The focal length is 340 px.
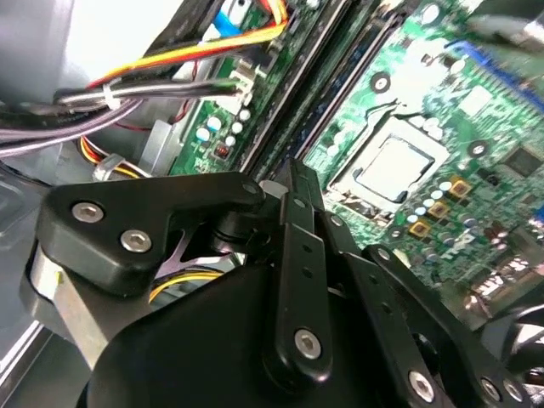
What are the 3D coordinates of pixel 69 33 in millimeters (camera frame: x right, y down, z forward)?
(-117, -98, 194)

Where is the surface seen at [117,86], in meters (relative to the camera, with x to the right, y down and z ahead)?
(-0.062, -0.047, 0.136)

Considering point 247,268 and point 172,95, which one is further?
point 172,95

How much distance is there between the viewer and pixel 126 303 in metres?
0.072

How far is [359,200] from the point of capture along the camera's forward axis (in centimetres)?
22.1

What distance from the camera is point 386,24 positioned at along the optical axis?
0.162 metres

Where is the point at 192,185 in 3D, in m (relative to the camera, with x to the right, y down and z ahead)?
(-0.024, -0.005, 0.103)

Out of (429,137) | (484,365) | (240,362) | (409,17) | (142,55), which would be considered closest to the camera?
(240,362)

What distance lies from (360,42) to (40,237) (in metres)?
0.164

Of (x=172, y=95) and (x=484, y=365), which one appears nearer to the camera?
(x=484, y=365)

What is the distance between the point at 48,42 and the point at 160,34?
11.5 cm

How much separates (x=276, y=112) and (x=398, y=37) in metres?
0.073

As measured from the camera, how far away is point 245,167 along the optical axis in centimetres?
20.5

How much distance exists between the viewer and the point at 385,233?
0.238m

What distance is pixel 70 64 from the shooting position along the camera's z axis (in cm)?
20.3

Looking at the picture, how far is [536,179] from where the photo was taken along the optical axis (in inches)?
8.30

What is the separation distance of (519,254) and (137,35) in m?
0.285

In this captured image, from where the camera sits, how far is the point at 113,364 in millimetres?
53

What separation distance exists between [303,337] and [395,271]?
6.2cm

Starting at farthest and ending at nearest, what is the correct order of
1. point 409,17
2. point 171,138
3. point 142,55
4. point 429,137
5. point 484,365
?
point 171,138, point 429,137, point 409,17, point 142,55, point 484,365

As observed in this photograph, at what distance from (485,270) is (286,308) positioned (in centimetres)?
24.2

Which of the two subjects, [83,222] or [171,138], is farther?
[171,138]

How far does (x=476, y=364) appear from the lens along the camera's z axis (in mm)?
85
